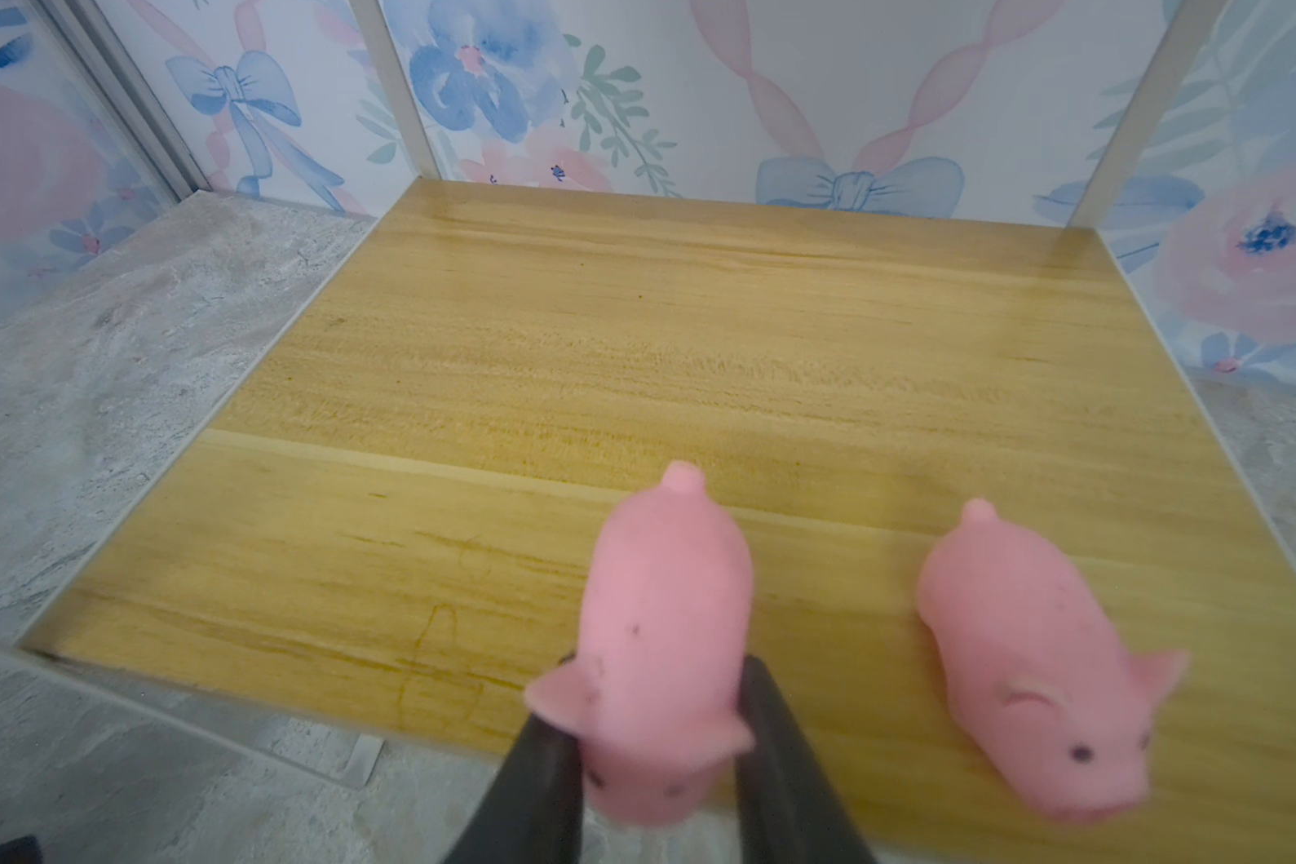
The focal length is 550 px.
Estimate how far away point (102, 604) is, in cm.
13.1
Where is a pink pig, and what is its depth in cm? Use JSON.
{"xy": [1053, 695], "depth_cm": 8.8}
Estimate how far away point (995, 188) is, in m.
0.376
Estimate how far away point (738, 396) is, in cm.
16.6
